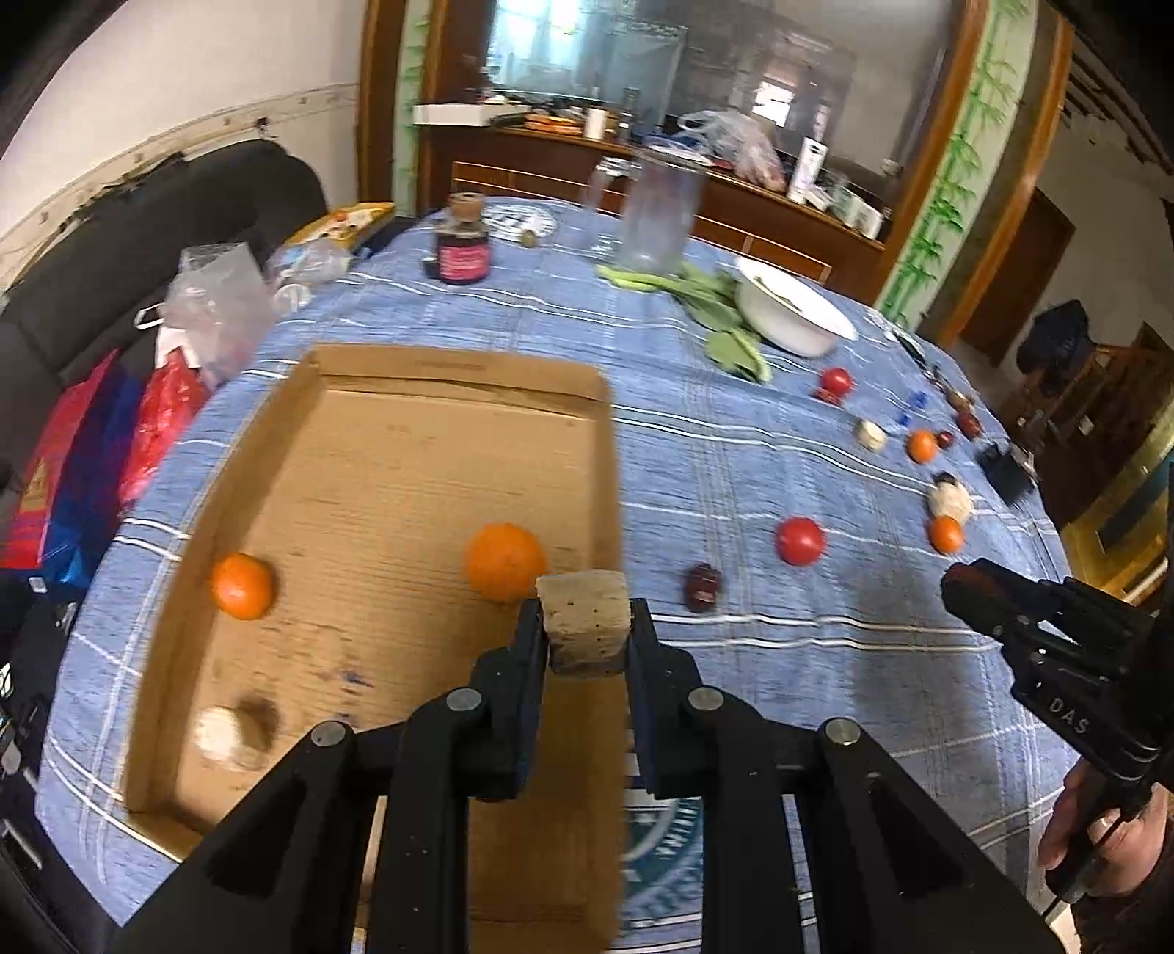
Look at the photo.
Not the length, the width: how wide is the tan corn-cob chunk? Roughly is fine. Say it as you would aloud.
twenty millimetres
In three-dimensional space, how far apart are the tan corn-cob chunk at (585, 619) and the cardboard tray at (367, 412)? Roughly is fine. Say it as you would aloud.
two hundred thirty-seven millimetres
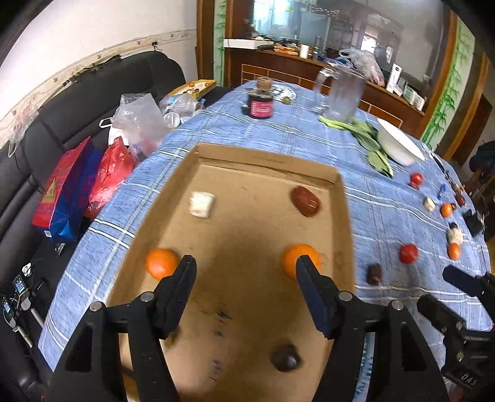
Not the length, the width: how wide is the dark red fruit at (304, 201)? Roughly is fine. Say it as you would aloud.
twenty-eight millimetres
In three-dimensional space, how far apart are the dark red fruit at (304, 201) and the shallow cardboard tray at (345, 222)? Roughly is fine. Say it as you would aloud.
fifty-four millimetres
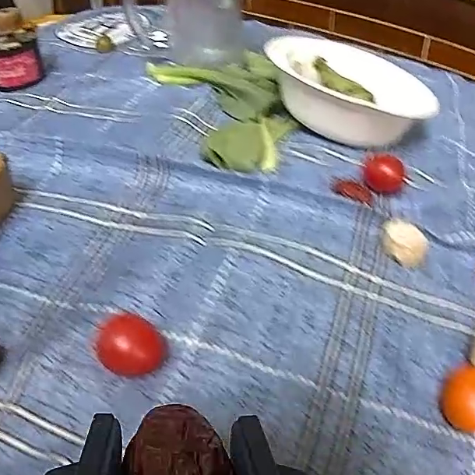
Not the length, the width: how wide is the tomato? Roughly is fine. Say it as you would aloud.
thirty-five millimetres
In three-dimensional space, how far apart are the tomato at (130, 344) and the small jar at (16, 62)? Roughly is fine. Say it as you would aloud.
three hundred seventy-eight millimetres
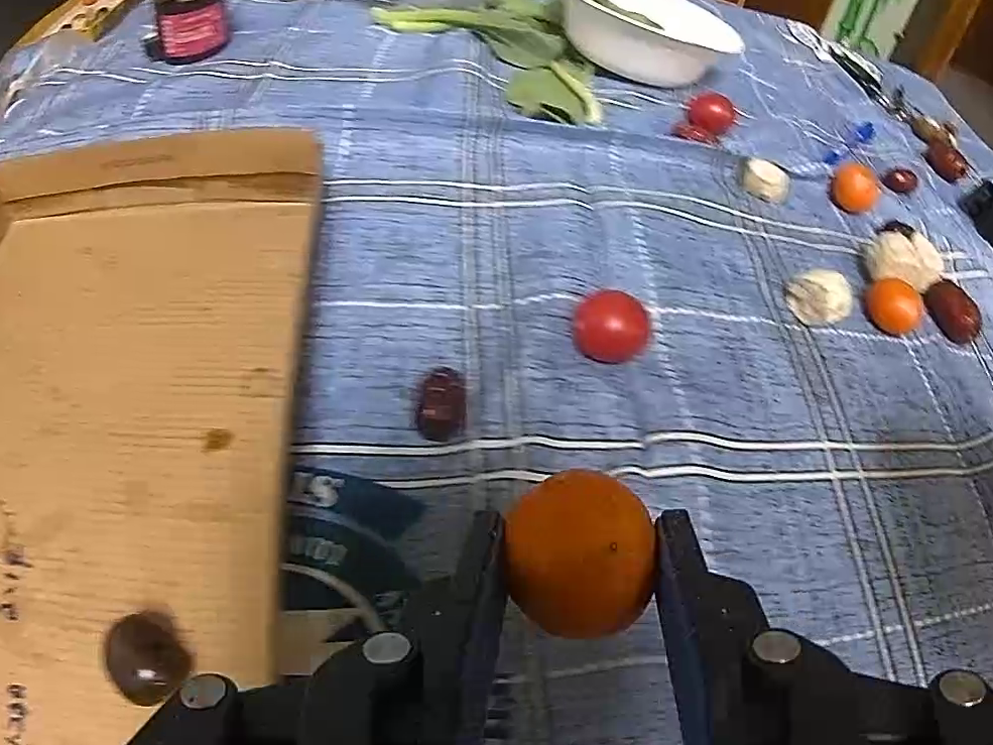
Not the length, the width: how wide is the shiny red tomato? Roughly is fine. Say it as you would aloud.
thirty-three millimetres
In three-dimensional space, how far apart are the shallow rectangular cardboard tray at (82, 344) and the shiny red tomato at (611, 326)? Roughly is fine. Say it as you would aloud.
two hundred twenty-seven millimetres
